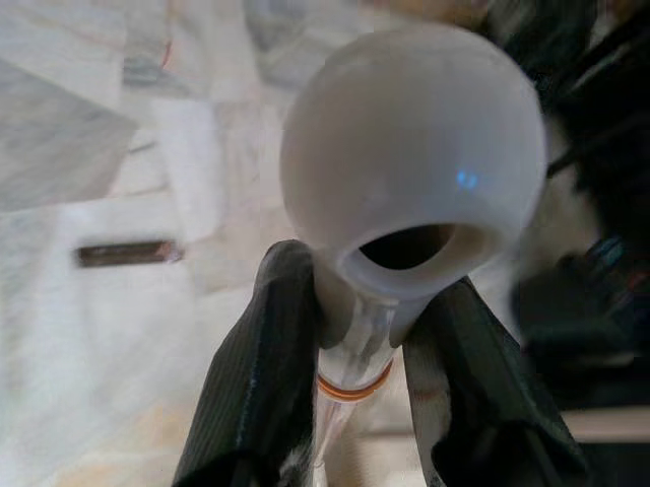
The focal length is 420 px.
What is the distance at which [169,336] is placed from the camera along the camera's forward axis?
791mm

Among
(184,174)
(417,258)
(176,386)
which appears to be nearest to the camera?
(417,258)

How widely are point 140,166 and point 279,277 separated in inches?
35.94

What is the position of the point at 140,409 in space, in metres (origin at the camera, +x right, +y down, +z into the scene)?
(-0.334, 0.290, 0.726)

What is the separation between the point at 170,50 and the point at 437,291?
1.136 meters

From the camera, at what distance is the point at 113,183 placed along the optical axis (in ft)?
2.789

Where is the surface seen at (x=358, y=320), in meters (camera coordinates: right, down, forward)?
(0.005, 0.013, 0.072)

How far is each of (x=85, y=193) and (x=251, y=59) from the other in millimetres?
565

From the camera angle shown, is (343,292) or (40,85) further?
(40,85)

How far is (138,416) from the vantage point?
721 millimetres

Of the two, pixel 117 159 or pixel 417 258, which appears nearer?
pixel 417 258

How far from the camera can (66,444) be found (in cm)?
66.5

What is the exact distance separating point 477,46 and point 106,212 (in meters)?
0.899

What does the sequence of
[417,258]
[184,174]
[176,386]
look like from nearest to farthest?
[417,258] → [176,386] → [184,174]

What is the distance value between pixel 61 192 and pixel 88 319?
0.266 meters

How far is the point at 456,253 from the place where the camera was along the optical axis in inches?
2.47

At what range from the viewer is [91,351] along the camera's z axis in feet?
2.390

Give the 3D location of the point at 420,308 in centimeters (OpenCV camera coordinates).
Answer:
(1.6, 1.1, 7.1)

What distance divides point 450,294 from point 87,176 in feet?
3.069

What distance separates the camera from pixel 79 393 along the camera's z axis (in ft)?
2.288

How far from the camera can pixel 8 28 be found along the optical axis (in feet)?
2.835

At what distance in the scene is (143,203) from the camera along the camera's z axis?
86.0 centimetres
